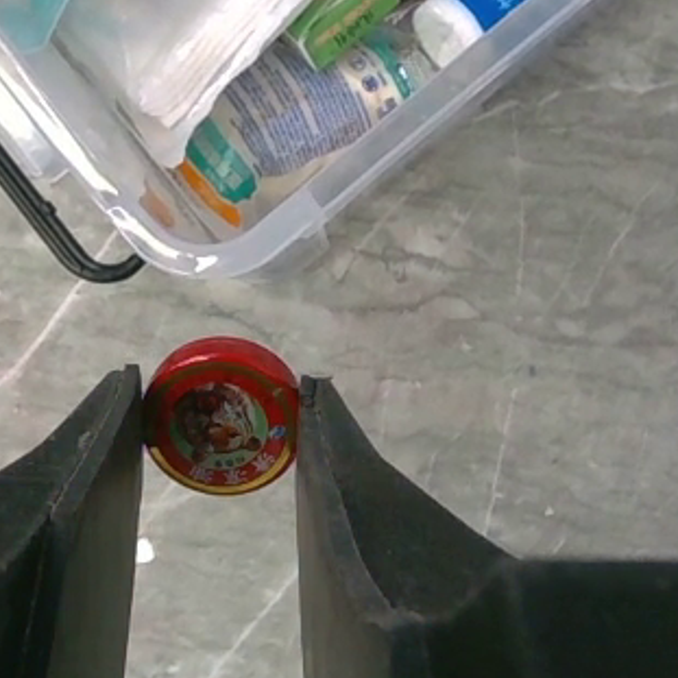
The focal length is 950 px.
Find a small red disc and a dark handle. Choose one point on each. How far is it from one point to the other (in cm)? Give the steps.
Small red disc: pixel (223, 389), depth ≈ 15.2 cm
Dark handle: pixel (38, 212), depth ≈ 28.0 cm
Offset in the image plane ≈ 7.0 cm
Depth offset = 28.0 - 15.2 = 12.8 cm
Distance = √(offset in the image plane² + depth offset²) = √(7.0² + 12.8²) = 14.6 cm
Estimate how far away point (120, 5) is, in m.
0.310
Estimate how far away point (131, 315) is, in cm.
34.7
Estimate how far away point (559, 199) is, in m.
0.332
